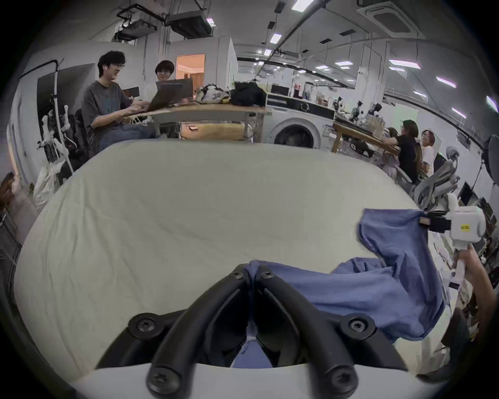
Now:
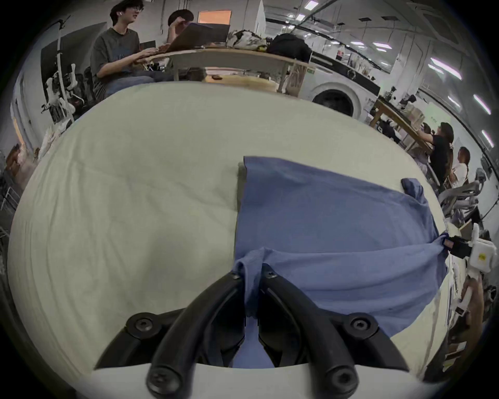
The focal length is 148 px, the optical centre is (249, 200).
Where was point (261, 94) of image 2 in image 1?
[223, 146]
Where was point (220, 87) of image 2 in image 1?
[194, 143]
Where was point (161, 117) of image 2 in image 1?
[147, 176]
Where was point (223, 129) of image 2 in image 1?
[188, 184]
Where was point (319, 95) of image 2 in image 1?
[280, 133]
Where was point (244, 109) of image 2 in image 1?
[205, 165]
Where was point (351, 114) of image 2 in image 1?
[312, 145]
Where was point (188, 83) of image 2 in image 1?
[167, 141]
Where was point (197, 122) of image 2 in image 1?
[172, 180]
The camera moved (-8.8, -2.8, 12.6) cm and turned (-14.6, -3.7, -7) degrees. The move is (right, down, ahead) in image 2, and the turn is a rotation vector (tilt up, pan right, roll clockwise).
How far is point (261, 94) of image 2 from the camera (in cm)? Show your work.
In image 1: (223, 146)
Lens distortion: too large to triangulate
Estimated depth ≈ 47.9 cm
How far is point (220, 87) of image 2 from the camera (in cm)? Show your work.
In image 1: (194, 143)
Lens distortion: too large to triangulate
Estimated depth ≈ 47.2 cm
